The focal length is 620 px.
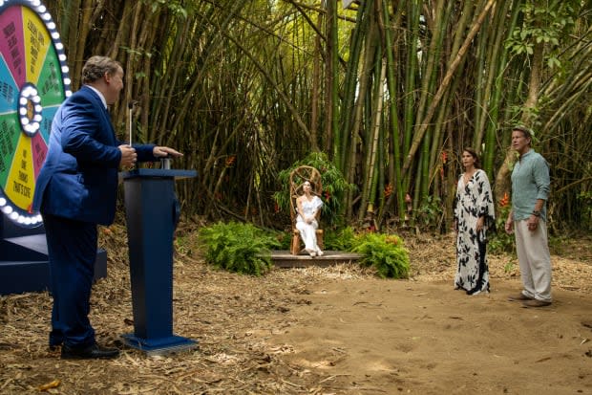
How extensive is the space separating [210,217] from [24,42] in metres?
3.42

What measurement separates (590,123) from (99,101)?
19.7 ft

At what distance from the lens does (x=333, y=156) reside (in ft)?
20.9

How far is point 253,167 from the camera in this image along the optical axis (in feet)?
22.5

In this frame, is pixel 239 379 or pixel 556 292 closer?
pixel 239 379

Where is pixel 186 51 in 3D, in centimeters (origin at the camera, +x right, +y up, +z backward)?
(-106, 142, -598)

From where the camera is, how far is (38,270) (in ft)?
11.3

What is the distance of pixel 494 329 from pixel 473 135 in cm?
337

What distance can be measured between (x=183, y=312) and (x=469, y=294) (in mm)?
2056

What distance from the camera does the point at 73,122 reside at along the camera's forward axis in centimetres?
228

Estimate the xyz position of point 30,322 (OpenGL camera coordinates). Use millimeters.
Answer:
(-1296, -609, -2998)

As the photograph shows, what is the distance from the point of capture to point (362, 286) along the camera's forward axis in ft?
15.0

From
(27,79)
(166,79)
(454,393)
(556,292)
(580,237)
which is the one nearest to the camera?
(454,393)

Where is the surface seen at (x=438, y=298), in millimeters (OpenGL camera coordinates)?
(969, -687, -4176)

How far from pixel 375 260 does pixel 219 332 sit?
2384mm

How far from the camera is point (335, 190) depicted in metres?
5.91

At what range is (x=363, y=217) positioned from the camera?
20.8ft

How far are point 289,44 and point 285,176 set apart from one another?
172 centimetres

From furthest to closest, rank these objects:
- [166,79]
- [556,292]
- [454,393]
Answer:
1. [166,79]
2. [556,292]
3. [454,393]

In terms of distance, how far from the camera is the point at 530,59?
5992 millimetres

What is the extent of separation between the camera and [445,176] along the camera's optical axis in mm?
6289

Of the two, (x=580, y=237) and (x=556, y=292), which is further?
(x=580, y=237)

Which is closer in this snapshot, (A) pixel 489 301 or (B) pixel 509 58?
(A) pixel 489 301
